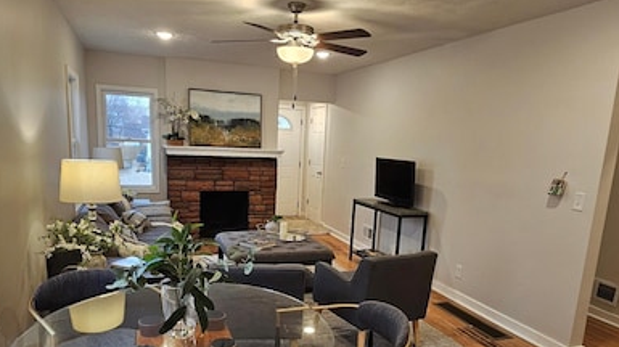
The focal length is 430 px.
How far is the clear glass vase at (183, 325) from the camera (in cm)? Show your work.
Edges: (174, 285), (183, 339)
True span ≈ 22.5 cm
Span in the image = √((183 − 174)² + (339 − 285)²) = 55 px
Distance = focal length × true span ÷ span in the image = 430 × 22.5 ÷ 55 = 175.9 cm
